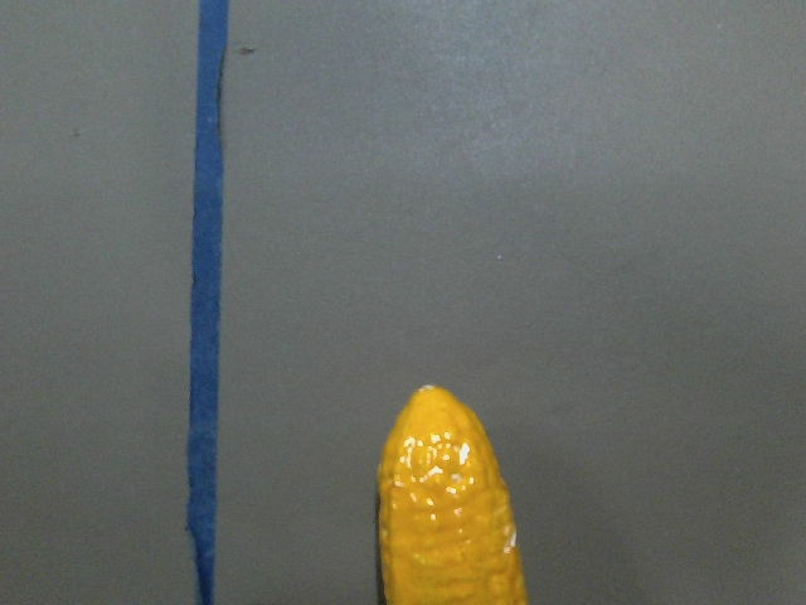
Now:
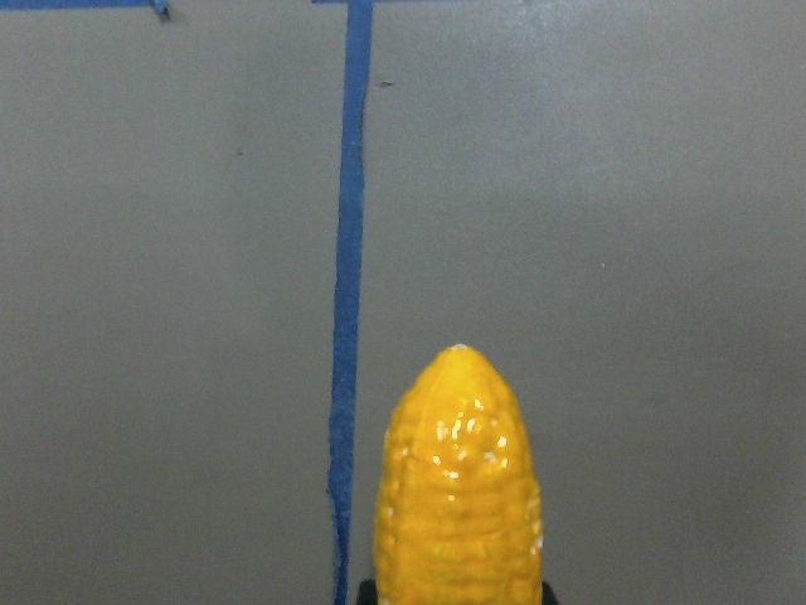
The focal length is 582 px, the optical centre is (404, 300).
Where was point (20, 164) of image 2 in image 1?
out of view
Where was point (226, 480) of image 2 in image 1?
[67, 520]
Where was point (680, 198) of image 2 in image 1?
[585, 180]
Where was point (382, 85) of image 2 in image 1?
[242, 51]
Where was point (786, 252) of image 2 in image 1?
[704, 240]
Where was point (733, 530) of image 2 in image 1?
[650, 557]
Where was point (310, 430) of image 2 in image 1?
[165, 458]
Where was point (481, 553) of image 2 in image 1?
moved
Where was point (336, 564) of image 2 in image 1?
out of view
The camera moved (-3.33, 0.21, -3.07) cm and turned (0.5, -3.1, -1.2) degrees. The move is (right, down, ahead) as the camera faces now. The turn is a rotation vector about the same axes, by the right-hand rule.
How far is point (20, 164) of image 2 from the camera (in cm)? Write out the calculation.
In image 1: out of view, so can't triangulate
Estimated depth ≈ 24.2 cm
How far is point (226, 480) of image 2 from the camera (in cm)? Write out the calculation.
In image 1: (67, 520)
Lens distortion: small
Corrected for the turn = (67, 520) rotated by (-0.5, 3.1, 1.2) degrees = (102, 513)
Disparity in x = 102 - 226 = -124 px
Pixels from centre = 102 - 404 = -302 px
Depth = (focal length * move right - pixels from centre * move ahead) / disparity = (582 * (-3.33) - (-302) * (-3.07)) / (-124) = (-1938.06 - 927.14) / (-124) = -2865.2 / (-124) = 23.1 cm
